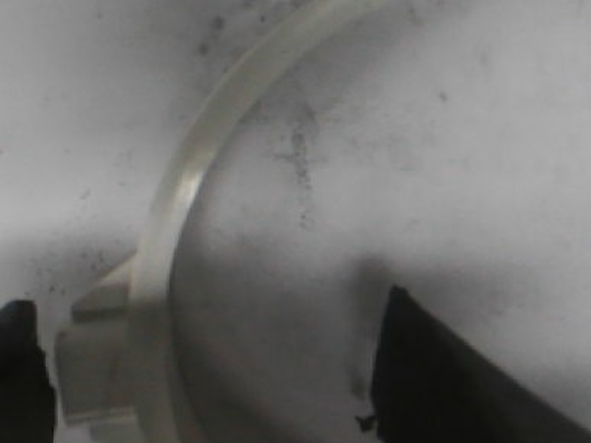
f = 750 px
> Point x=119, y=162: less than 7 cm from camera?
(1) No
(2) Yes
(1) No
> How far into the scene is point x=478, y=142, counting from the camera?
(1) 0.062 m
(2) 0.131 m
(2) 0.131 m
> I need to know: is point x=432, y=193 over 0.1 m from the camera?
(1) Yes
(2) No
(1) Yes
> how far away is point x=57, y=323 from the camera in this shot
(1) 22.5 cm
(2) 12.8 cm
(2) 12.8 cm
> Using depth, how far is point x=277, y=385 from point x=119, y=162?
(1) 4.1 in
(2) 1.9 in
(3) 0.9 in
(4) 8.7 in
(2) 1.9 in
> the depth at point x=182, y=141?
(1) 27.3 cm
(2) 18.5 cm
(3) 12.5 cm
(3) 12.5 cm
